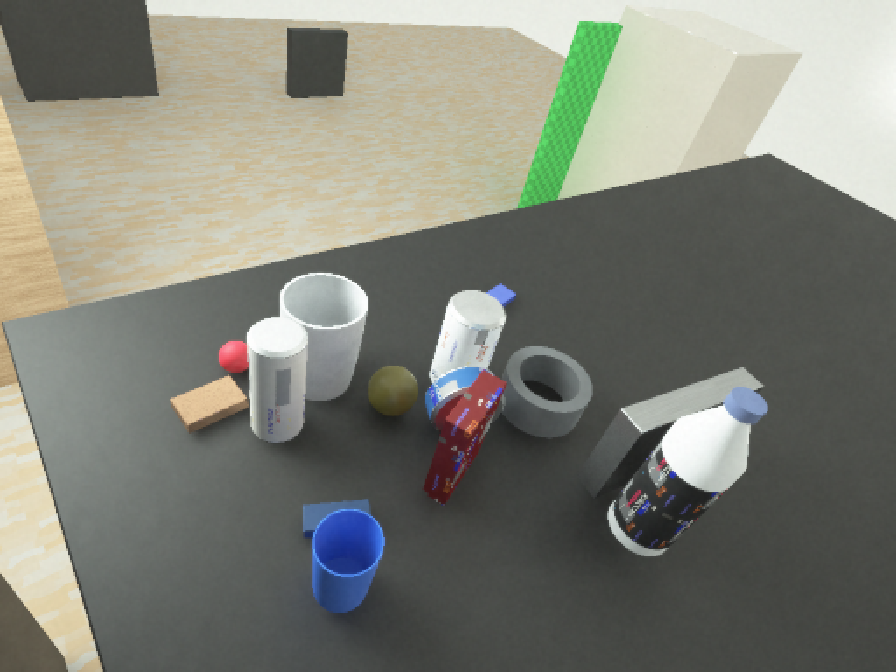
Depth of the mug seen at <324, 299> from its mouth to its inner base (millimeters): 117 mm
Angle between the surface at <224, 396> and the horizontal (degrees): 1°
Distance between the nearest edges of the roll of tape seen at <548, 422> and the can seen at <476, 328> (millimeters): 21 mm
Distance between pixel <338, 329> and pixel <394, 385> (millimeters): 92 mm
